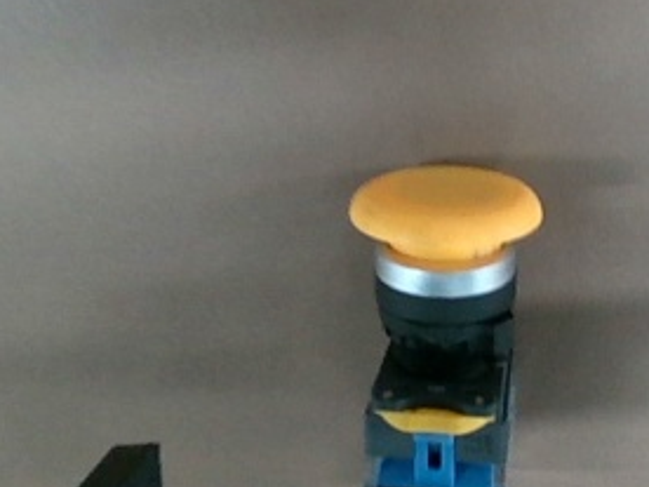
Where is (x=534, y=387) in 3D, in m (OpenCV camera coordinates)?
(0.052, 0.035, 0.225)

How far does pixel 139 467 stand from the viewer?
0.500 ft

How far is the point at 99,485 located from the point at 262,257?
0.09m

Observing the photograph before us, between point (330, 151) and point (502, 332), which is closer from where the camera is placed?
point (502, 332)

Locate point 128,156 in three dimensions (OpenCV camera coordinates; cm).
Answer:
(-4.6, -2.1, 22.6)

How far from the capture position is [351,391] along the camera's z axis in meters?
0.24

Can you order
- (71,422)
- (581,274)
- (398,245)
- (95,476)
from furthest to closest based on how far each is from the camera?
(71,422)
(581,274)
(398,245)
(95,476)

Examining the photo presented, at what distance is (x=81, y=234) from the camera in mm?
236

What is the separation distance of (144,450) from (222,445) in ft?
0.31

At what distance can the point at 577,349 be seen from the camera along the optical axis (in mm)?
219

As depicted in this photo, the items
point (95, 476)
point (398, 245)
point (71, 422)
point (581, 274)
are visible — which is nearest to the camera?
point (95, 476)

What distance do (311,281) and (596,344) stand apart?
71mm

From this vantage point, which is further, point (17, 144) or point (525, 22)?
point (17, 144)

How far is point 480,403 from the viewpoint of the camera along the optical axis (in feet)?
0.60

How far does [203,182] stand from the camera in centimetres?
22.4

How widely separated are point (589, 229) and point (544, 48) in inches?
1.73

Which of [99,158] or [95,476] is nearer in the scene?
[95,476]

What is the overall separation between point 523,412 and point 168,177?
0.340 ft

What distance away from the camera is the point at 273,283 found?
0.753 ft

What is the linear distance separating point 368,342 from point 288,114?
0.06 metres

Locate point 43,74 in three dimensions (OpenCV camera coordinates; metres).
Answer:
(-0.065, -0.040, 0.223)

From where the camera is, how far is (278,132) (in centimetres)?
21.5

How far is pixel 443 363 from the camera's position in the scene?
191 millimetres
